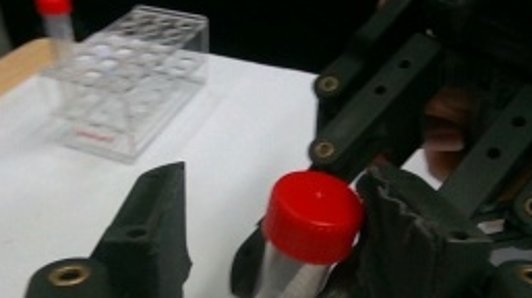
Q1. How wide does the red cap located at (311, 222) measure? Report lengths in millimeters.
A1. ~19 millimeters

